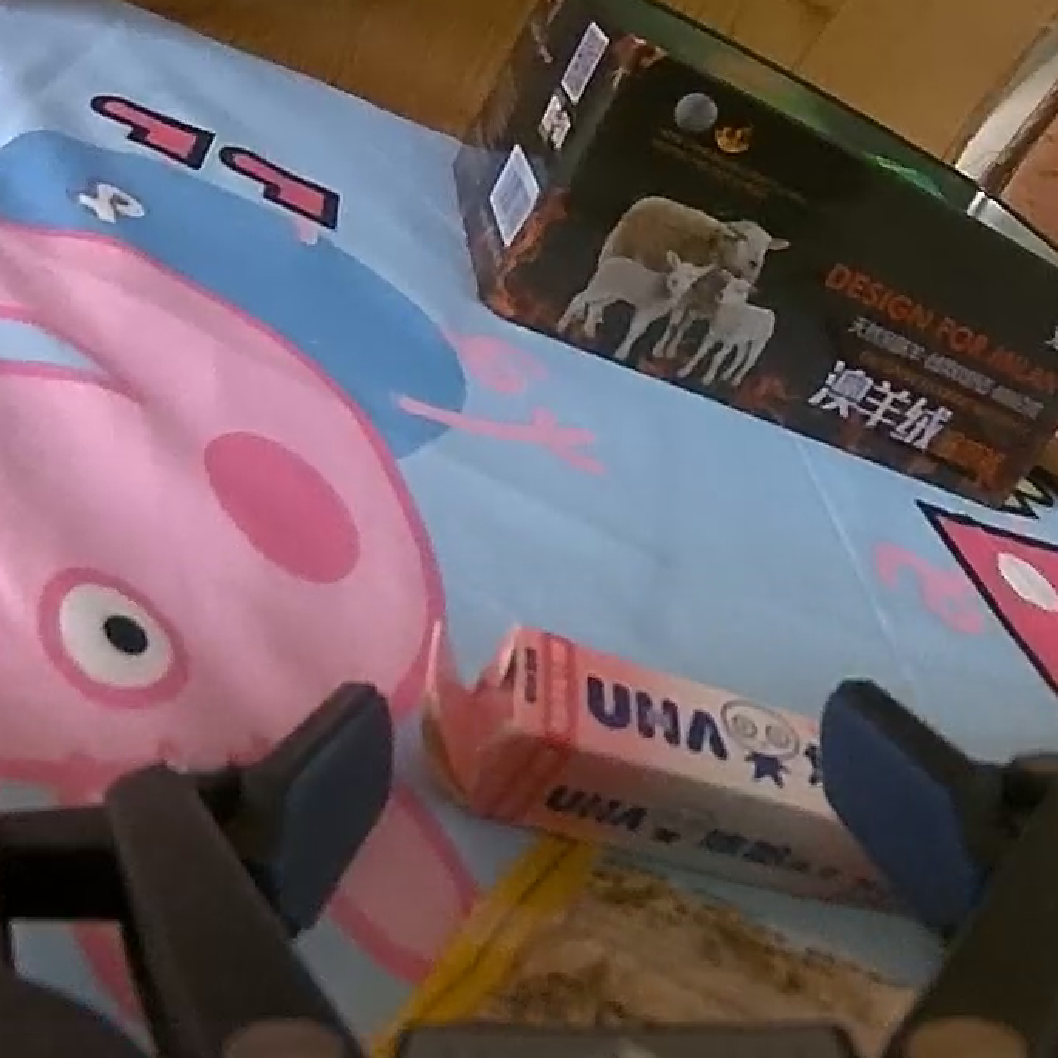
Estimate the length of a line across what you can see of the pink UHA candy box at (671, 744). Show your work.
Real size ≈ 2.9 cm
Edge pixels: (645, 852), (688, 680)
Size in the image = √((688 - 645)² + (852 - 680)²) = 177 px
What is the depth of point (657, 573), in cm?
24.9
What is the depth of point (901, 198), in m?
0.314
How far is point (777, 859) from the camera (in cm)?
18.1
